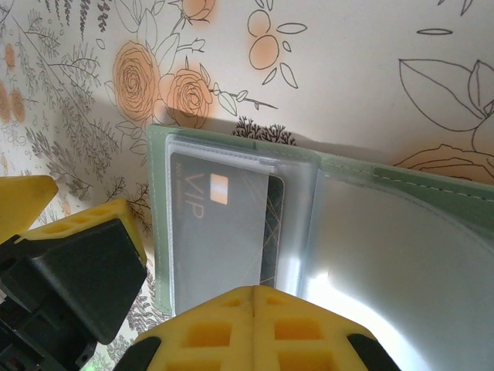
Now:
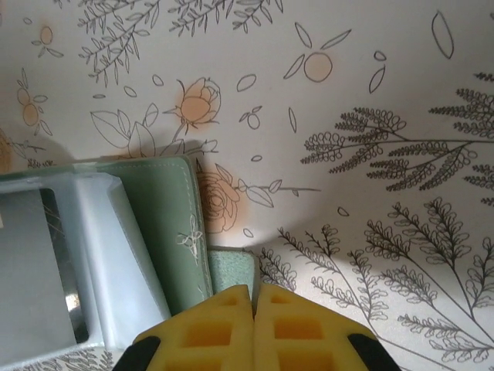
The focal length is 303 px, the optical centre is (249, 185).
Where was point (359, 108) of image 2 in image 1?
out of view
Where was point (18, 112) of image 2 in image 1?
[241, 47]
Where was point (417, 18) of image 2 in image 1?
out of view
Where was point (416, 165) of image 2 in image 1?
out of view
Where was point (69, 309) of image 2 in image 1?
hidden
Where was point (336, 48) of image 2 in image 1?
out of view
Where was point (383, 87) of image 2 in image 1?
out of view
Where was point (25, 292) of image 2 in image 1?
hidden
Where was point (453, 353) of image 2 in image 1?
out of view
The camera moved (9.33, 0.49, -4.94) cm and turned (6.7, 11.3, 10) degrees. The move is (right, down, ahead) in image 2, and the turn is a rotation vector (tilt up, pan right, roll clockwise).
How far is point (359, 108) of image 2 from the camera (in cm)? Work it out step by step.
Match in image 1: out of view, so can't triangulate
Estimated depth ~ 9.5 cm
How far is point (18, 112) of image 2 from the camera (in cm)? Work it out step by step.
Match in image 1: (241, 47)
Lens distortion: small
Corrected for the turn = (241, 47) rotated by (-6.7, -11.3, -10) degrees = (161, 93)
Disparity in x = 161 - 18 = 143 px
Pixels from centre = 161 - 249 = -88 px
Depth = (focal length * move right - pixels from centre * move ahead) / disparity = (303 * 9.33 - (-88) * (-4.94)) / 143 = (2826.99 - 434.72) / 143 = 2392.27 / 143 = 16.7 cm
